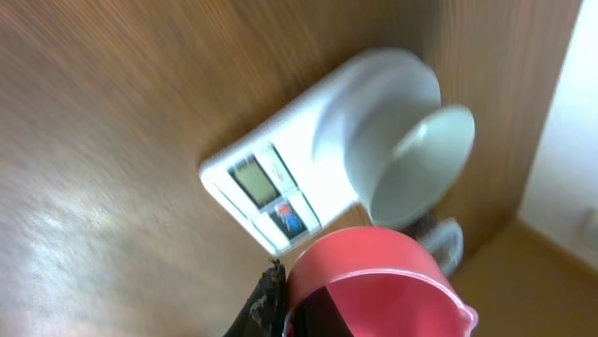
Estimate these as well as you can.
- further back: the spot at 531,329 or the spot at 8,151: the spot at 531,329
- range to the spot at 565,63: 534 millimetres
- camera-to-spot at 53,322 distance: 273 millimetres
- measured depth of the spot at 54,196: 216 millimetres
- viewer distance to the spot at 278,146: 267 millimetres
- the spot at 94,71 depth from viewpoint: 189 millimetres
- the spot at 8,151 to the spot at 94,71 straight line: 66 millimetres
